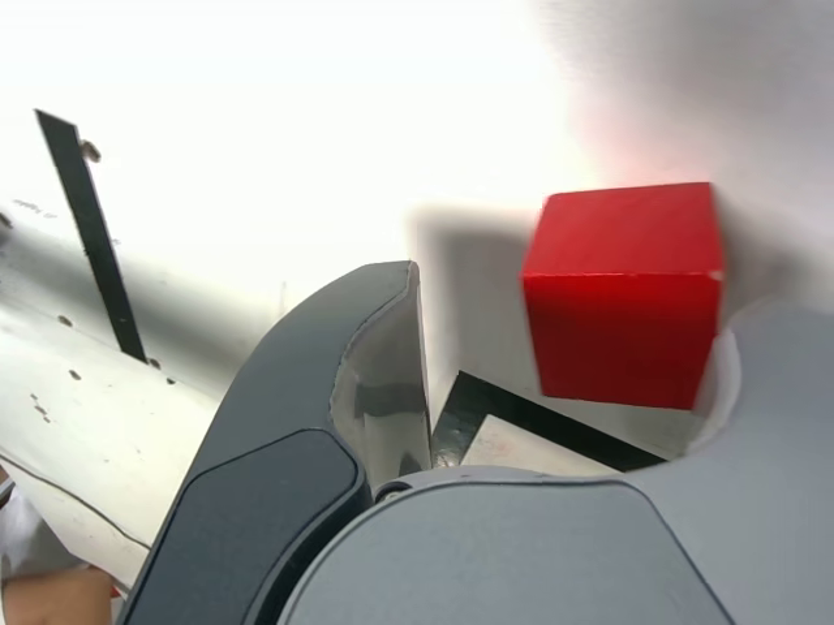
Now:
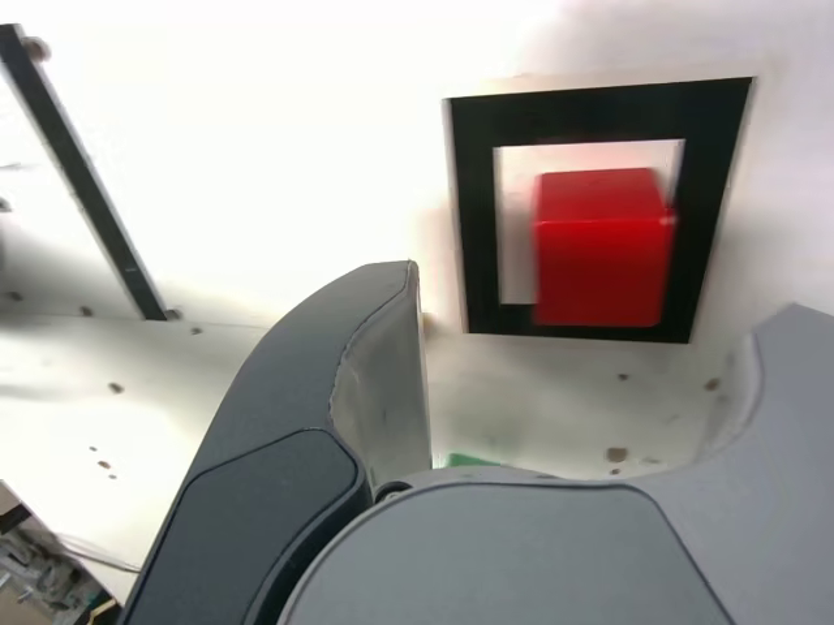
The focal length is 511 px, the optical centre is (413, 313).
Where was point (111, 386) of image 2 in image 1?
[71, 372]
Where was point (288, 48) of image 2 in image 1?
[332, 272]
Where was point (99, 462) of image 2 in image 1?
[36, 407]
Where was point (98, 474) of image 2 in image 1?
[33, 412]
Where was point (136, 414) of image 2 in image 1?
[88, 397]
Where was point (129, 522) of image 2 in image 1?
[51, 451]
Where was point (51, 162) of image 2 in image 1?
[71, 221]
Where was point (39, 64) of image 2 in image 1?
[88, 160]
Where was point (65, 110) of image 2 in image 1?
[101, 199]
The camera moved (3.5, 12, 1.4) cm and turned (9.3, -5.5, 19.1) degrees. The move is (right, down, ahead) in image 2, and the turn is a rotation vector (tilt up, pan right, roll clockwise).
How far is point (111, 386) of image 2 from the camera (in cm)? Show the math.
Match in image 1: (71, 372)
Lens distortion: small
Without the rotation = (71, 372) rotated by (-9.3, 5.5, -19.1) degrees = (173, 553)
Shift in y = 553 - 386 = 167 px
Pixels from centre = 553 - 313 = 240 px
Depth = (focal length * move down - pixels from centre * move ahead) / shift = (511 * 12 - 240 * 1.4) / 167 = (6132 - 336) / 167 = 5796 / 167 = 34.7 cm
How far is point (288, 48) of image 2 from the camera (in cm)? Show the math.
Match in image 1: (332, 272)
Lens distortion: small
Without the rotation = (332, 272) rotated by (-9.3, 5.5, -19.1) degrees = (386, 374)
Shift in y = 374 - 48 = 326 px
Pixels from centre = 374 - 313 = 61 px
Depth = (focal length * move down - pixels from centre * move ahead) / shift = (511 * 12 - 61 * 1.4) / 326 = (6132 - 85.4) / 326 = 6046.6 / 326 = 18.5 cm
